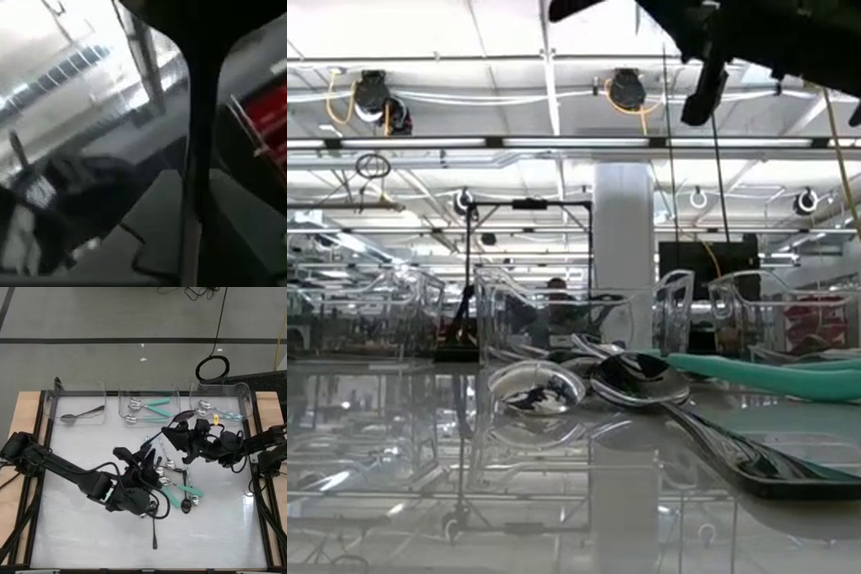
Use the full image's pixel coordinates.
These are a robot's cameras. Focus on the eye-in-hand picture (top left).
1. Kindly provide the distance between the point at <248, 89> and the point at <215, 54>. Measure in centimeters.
Straight line: 419.4 centimeters.
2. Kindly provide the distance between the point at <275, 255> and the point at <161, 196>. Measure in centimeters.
Straight line: 2.9 centimeters.
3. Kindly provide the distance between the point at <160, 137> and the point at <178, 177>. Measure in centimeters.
Straight line: 475.1 centimeters.
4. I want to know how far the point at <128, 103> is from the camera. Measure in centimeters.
The camera is 492.5 centimeters from the point at <128, 103>.
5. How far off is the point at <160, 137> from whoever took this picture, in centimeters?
484.7 centimeters, roughly.
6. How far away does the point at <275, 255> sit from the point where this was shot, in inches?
Somewhere near 2.5 inches.
